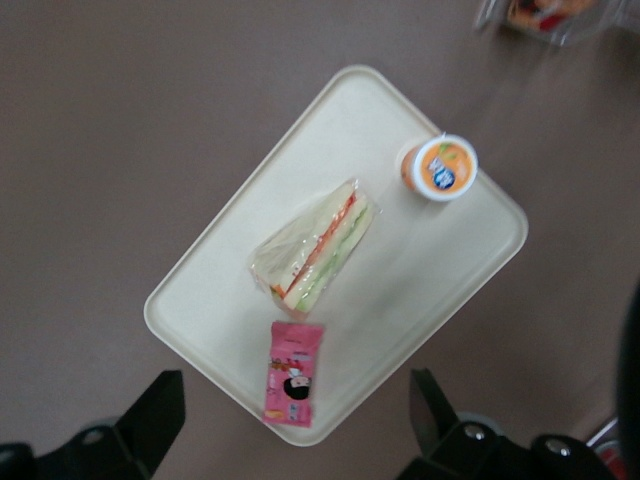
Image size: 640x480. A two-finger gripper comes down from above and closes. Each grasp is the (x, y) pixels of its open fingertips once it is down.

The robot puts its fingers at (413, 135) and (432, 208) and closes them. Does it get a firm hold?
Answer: Yes

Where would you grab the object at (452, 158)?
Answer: [[435, 209], [437, 126]]

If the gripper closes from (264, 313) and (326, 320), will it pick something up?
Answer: No

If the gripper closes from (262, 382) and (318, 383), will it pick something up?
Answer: Yes

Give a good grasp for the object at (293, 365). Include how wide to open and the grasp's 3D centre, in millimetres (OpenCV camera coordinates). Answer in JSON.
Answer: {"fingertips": [[261, 366], [321, 372]], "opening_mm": 70, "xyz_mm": [-38, 150, 447]}

